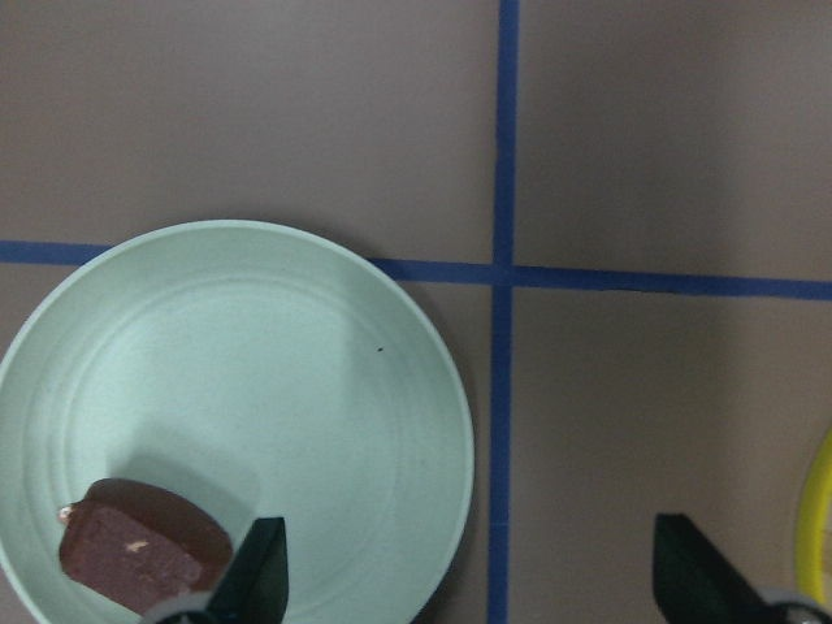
how far to strafe and how far to raise or lower to aim at the pale green plate located at (x=235, y=364)
a: right: 10 cm and down: 2 cm
b: right: 10 cm and up: 2 cm
c: left: 10 cm and down: 2 cm
d: left: 10 cm and up: 2 cm
=> d: left: 10 cm and up: 2 cm
How far forward is the pale green plate located at (x=235, y=364), measured from the fingertips along where the gripper points?
a: 12 cm
b: 3 cm
c: 6 cm
=> a: 12 cm
